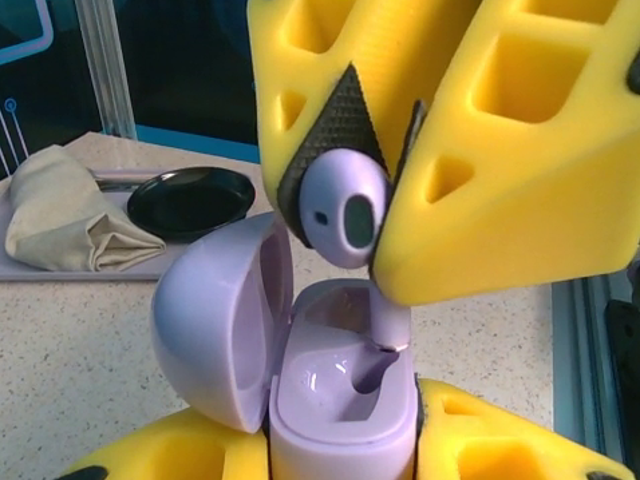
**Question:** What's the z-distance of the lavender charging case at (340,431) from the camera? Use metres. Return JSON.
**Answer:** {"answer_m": 0.064}

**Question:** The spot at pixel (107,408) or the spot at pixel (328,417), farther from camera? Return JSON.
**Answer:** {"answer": "spot at pixel (107,408)"}

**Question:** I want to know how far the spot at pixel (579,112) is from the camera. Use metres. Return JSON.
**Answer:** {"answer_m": 0.053}

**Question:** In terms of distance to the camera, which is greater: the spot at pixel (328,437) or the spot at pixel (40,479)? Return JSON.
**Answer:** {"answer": "spot at pixel (40,479)"}

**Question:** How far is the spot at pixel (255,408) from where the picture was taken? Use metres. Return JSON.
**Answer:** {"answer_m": 0.068}

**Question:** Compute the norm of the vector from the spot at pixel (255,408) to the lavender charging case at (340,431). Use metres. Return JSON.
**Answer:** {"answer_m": 0.012}

